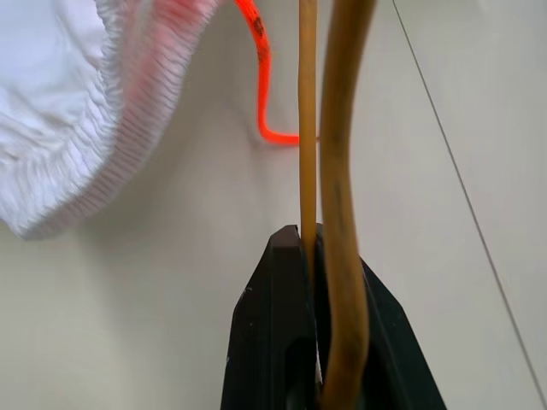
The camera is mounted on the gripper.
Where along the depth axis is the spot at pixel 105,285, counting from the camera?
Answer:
The spot at pixel 105,285 sits about 132 millimetres away.
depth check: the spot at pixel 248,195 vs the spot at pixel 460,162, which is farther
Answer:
It's the spot at pixel 460,162.
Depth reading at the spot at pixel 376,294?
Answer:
It's roughly 69 millimetres from the lens.
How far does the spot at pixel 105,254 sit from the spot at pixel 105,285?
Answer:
roughly 12 millimetres
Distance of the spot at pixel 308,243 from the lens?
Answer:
I'd say 79 millimetres.
